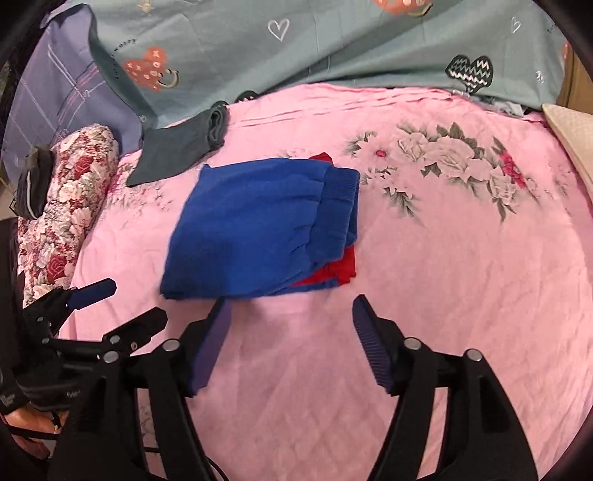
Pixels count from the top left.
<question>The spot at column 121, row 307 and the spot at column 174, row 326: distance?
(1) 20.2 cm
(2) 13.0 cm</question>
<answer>2</answer>
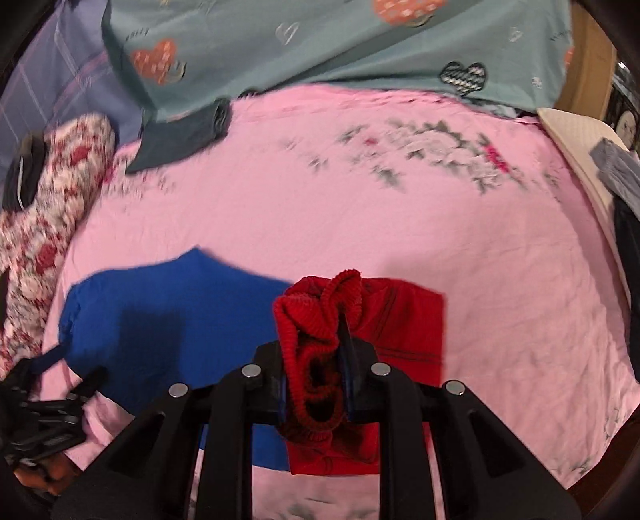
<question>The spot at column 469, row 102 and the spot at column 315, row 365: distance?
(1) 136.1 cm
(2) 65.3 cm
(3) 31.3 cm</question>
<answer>2</answer>
